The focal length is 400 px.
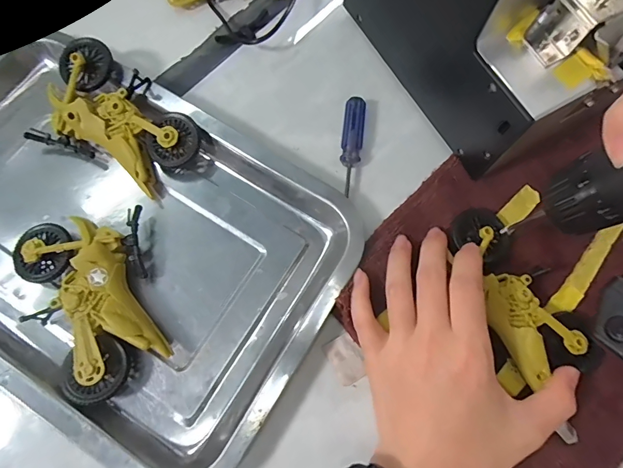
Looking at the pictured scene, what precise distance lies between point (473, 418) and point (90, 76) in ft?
1.07

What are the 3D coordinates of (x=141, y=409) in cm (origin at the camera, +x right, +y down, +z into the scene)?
(-10.3, 10.6, 24.0)

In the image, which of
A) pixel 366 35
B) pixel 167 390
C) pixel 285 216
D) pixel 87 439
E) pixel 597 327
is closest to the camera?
pixel 597 327

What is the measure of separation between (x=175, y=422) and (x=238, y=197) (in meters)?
0.15

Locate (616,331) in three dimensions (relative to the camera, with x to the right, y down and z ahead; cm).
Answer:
(13.3, 4.2, 17.4)

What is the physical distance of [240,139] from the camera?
10.99 inches

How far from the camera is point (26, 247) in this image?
0.25m

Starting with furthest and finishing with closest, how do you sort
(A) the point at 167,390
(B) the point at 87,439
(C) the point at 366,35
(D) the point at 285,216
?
(C) the point at 366,35 > (D) the point at 285,216 > (A) the point at 167,390 > (B) the point at 87,439

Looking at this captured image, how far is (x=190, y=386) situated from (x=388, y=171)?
198 millimetres

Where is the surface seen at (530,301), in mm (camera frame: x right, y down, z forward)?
(137, 42, 249)

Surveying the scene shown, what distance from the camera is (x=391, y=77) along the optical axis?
12.09 inches

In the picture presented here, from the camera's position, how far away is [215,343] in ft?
0.83

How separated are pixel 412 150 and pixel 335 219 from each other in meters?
0.08

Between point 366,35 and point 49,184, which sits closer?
point 49,184

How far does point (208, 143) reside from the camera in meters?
0.28

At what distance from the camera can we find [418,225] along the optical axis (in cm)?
27.2

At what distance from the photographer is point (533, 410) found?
21.7cm

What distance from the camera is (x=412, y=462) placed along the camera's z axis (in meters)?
0.21

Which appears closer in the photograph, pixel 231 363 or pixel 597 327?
pixel 597 327

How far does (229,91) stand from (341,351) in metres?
0.21

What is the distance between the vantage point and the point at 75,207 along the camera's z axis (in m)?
0.27

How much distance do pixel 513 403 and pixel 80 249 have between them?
0.27 m

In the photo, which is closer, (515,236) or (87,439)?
(87,439)
